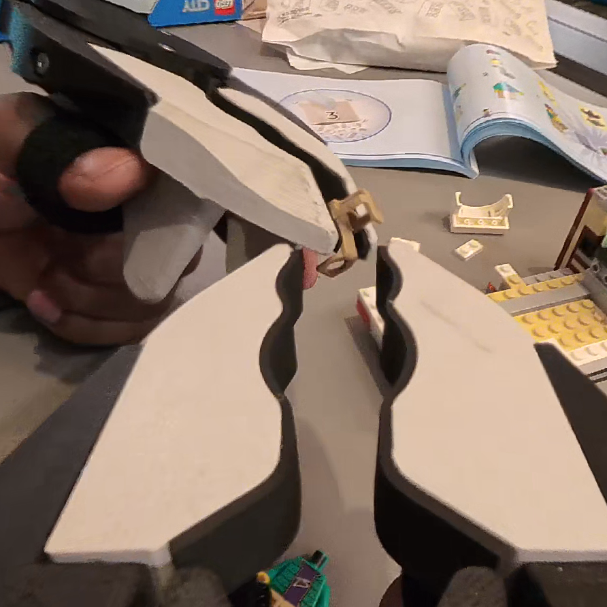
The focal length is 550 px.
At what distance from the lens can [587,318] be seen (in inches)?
9.27

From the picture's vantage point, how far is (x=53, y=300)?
21.6 cm

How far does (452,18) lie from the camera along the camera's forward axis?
444mm

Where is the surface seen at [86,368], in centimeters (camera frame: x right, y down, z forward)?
(-8.9, 2.6, 23.9)

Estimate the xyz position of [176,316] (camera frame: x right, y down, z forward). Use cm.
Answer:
(-2.3, 0.2, 10.4)

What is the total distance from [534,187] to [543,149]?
5.7 centimetres

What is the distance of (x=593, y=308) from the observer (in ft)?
0.793

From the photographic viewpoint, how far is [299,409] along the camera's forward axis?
8.87 inches

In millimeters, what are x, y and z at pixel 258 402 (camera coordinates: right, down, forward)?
(-6, 15, 84)

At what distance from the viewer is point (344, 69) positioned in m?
0.464

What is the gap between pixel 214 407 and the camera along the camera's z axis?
0.276 feet

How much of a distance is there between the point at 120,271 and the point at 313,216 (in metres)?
0.096

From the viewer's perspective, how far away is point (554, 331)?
231 mm

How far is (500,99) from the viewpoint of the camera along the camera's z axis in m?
0.336
